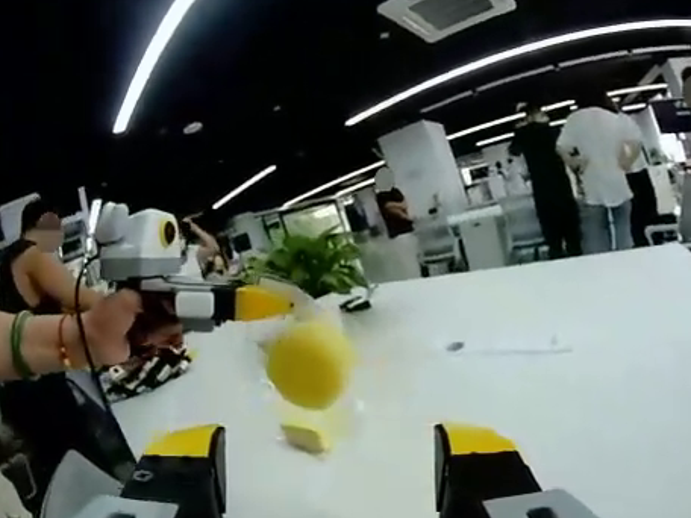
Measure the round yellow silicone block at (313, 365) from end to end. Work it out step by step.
True span ≈ 7.1 cm
Opposite edges: (282, 334), (340, 392)
Apparent span = √((340 - 282)² + (392 - 334)²) = 82 px
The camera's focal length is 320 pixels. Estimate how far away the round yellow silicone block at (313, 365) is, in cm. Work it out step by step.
Distance from the camera = focal length · true span / apparent span = 320 · 7.1 / 82 = 27.7 cm
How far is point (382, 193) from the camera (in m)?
3.237
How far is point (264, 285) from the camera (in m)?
0.272
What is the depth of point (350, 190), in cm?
535.7
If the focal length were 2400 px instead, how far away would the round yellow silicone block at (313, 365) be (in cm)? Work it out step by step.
Distance from the camera = focal length · true span / apparent span = 2400 · 7.1 / 82 = 207.8 cm
